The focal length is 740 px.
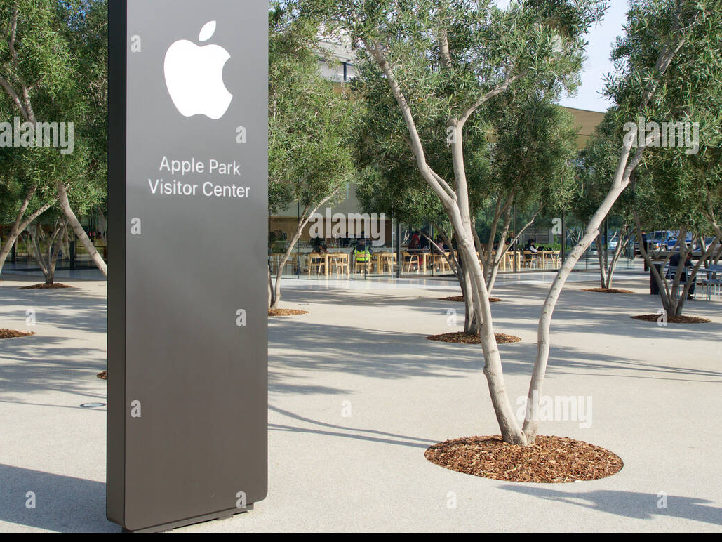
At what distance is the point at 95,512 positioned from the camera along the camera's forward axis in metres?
4.67

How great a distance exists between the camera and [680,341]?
41.9 feet

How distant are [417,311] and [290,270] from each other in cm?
1481

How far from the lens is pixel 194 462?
4391 mm

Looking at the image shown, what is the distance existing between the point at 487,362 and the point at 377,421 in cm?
168

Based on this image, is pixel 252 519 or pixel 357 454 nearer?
pixel 252 519

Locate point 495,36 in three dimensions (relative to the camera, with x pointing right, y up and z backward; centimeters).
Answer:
(116, 201, -631)

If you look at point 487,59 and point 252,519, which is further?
point 487,59

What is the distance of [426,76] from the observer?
6190 millimetres

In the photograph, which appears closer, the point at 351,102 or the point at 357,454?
the point at 357,454

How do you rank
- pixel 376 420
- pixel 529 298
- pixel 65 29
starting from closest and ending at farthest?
pixel 376 420 < pixel 65 29 < pixel 529 298

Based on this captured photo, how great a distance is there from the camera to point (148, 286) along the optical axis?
4179 mm

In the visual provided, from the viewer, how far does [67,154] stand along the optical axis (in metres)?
8.75

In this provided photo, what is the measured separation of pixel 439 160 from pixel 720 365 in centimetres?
494

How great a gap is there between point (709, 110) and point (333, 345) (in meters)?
7.42

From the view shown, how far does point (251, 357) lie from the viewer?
15.2 ft

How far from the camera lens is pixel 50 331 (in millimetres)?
13523

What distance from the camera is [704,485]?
5.27 m

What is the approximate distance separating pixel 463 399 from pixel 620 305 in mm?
12445

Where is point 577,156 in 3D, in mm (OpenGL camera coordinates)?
(6280, 3306, -21386)

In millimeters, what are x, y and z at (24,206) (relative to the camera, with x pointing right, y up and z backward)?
(-5413, 1045, -11730)

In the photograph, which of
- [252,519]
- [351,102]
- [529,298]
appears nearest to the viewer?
[252,519]

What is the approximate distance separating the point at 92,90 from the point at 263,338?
5719 millimetres
